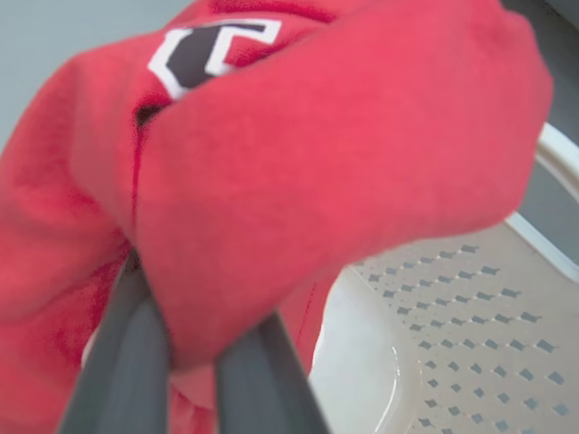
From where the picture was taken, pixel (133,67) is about 72 millimetres away.
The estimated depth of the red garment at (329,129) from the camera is 67 millimetres.
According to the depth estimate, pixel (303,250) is 66 millimetres from the camera.
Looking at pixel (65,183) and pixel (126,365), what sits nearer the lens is pixel (126,365).
